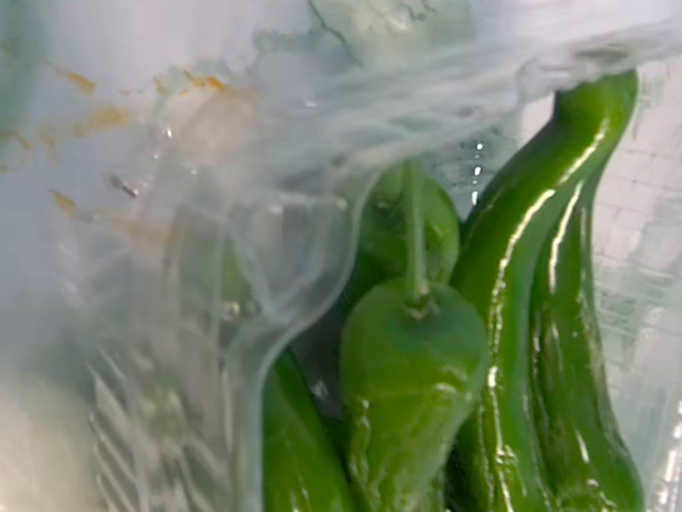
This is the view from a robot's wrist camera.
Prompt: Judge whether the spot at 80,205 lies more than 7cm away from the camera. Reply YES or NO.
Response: YES.

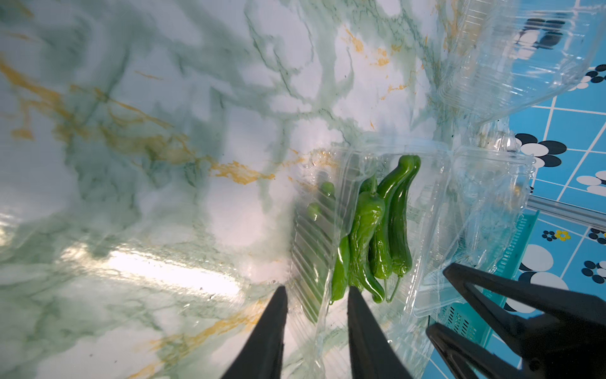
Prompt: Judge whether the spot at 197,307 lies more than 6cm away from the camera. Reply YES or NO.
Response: YES.

